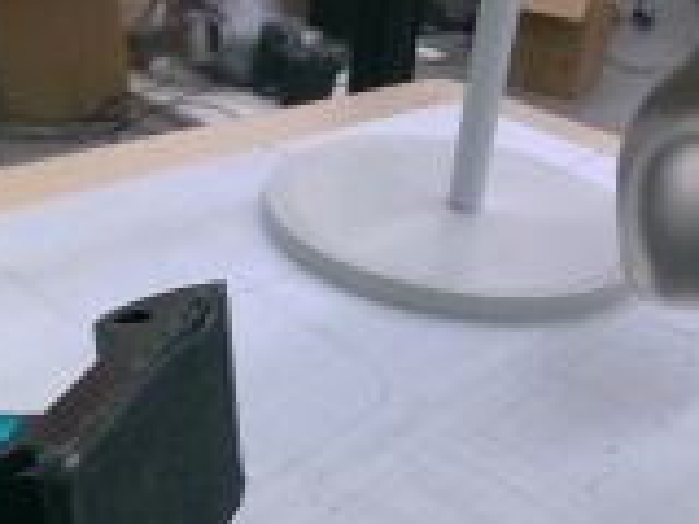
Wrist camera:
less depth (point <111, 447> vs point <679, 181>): Point <111, 447>.
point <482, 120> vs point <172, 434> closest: Point <172, 434>.
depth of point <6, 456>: 7 cm.
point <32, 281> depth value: 42 cm.
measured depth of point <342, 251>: 45 cm.
